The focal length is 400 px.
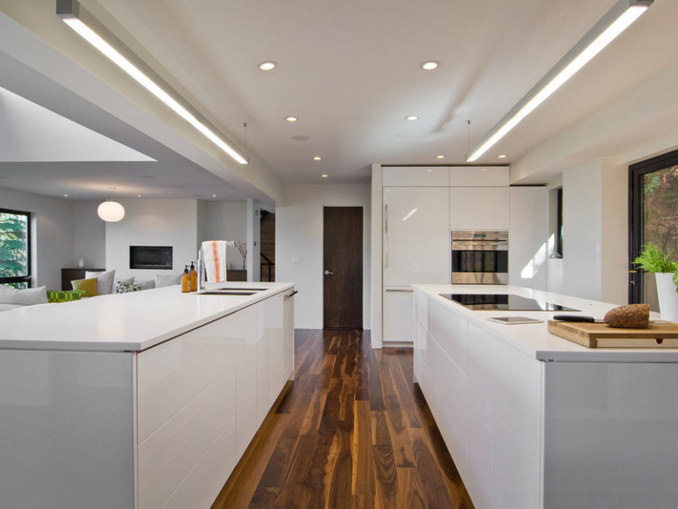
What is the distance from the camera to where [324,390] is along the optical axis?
11.7ft

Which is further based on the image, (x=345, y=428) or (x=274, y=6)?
(x=345, y=428)

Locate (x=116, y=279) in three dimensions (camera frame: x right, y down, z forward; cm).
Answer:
(-422, 48, 760)

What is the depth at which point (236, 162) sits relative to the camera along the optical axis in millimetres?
4307

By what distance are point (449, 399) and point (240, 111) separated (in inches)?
105

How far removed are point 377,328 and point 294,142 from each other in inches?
102

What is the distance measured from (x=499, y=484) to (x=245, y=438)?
141cm

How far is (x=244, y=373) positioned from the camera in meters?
2.27

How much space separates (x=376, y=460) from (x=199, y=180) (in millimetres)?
5141

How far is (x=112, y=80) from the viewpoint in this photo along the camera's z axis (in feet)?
7.18

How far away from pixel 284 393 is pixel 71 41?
9.28 feet

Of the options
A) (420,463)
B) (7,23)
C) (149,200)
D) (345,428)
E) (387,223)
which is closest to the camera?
(7,23)

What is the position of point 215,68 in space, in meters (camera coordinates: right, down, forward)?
(-0.79, -1.18, 2.56)

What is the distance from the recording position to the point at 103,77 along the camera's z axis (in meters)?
2.11

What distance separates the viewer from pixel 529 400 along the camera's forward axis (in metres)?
1.19

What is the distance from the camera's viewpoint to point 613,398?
1.12 m

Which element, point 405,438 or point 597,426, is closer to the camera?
point 597,426

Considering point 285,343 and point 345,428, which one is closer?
point 345,428

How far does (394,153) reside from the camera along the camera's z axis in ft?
15.4

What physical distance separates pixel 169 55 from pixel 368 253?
4.56 m

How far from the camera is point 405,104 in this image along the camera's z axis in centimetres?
318

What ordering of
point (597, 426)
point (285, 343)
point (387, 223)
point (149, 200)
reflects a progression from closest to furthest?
point (597, 426) < point (285, 343) < point (387, 223) < point (149, 200)

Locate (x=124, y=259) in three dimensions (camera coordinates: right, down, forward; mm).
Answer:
(-4573, 111, 8554)
